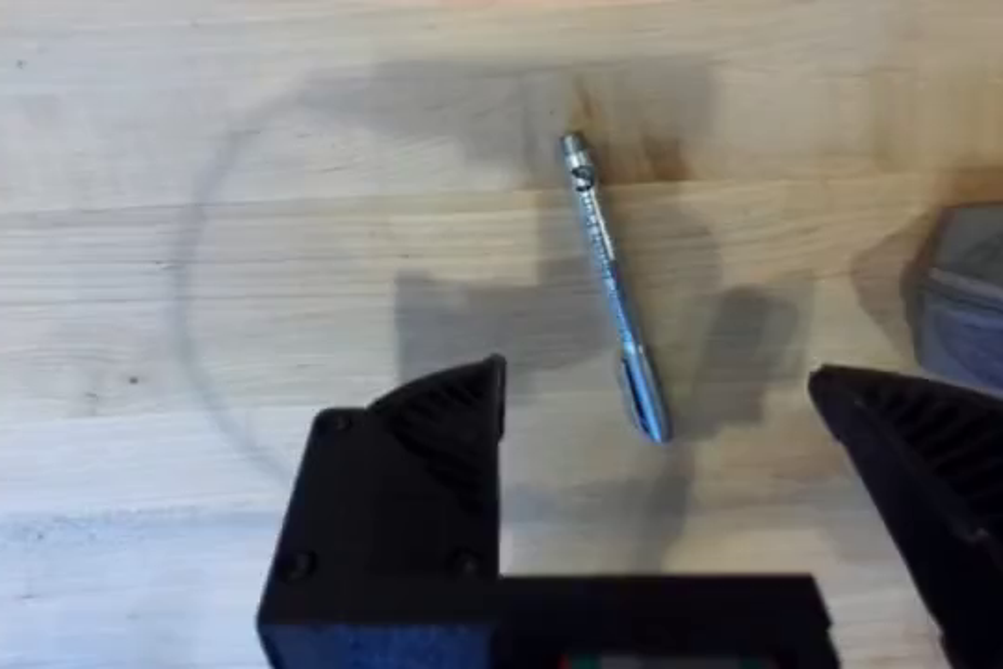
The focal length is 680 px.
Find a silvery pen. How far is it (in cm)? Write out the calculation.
Pixel: (615, 287)
Edge pixels: (567, 134), (659, 442)
Span in the image = sqrt((659 - 567)**2 + (442 - 134)**2) = 321 px
Actual span ~ 14.3 cm
Distance from the camera = focal length * actual span / span in the image = 680 * 14.3 / 321 = 30.3 cm
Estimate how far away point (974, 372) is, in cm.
28.2
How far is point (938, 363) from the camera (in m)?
0.29
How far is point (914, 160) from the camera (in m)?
0.29
